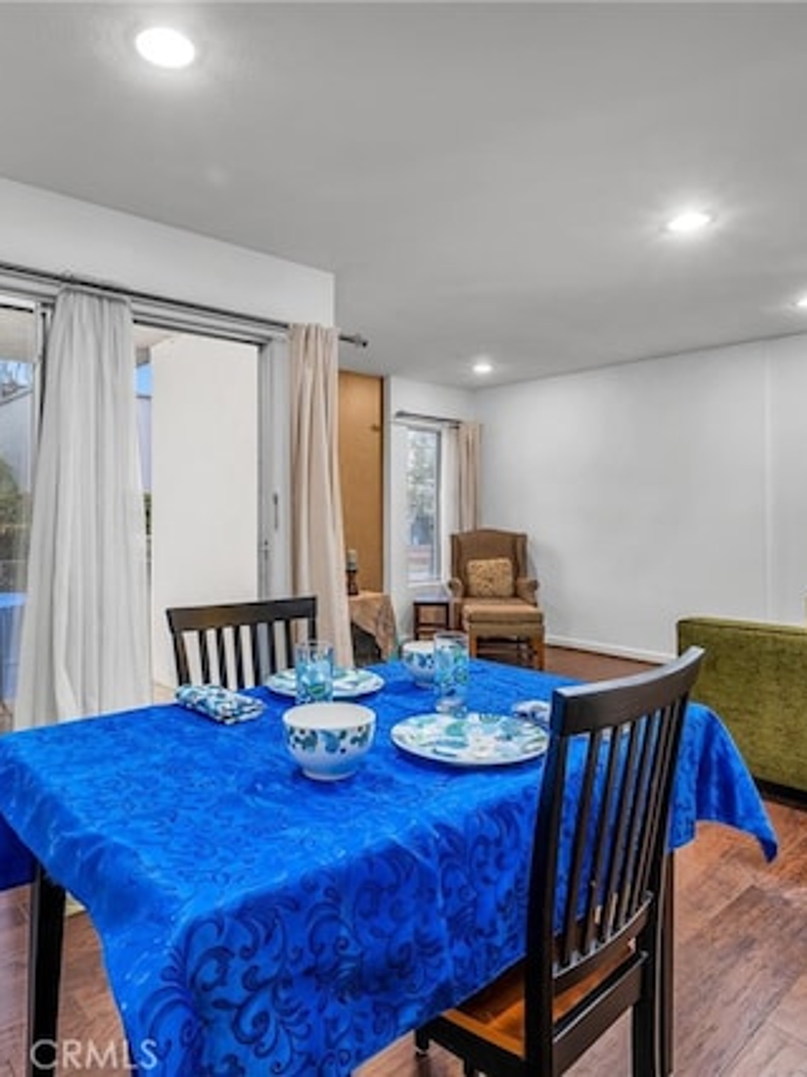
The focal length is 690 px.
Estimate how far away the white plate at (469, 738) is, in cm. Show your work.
Edge pixels: (391, 740), (548, 740)
True size ≈ 29.7 cm
Size in pixels = 548 - 391 = 157 px
Depth = focal length × true size / size in pixels = 690 × 29.7 / 157 = 130.5 cm
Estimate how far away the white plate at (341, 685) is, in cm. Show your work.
Edge pixels: (262, 683), (384, 683)
True size ≈ 29.9 cm
Size in pixels = 384 - 262 = 122 px
Depth = focal length × true size / size in pixels = 690 × 29.9 / 122 = 169.1 cm
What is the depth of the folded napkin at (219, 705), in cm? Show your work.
Edge pixels: (175, 693), (261, 714)
True size ≈ 19.8 cm
Size in pixels = √((261 - 175)² + (714 - 693)²) = 89 px
Depth = focal length × true size / size in pixels = 690 × 19.8 / 89 = 153.5 cm
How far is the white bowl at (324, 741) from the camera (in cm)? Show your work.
Edge pixels: (283, 730), (375, 730)
True size ≈ 15.1 cm
Size in pixels = 375 - 283 = 92 px
Depth = focal length × true size / size in pixels = 690 × 15.1 / 92 = 113.2 cm
